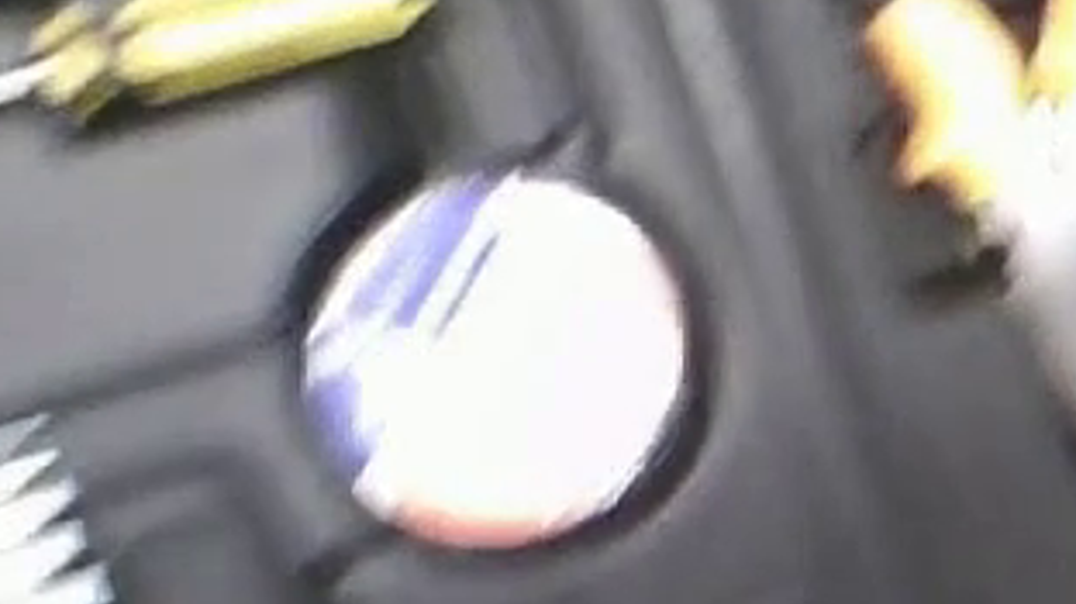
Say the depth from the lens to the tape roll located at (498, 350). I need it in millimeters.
Close to 247 millimeters.

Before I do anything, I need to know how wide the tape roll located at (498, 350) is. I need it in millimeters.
roughly 55 millimeters

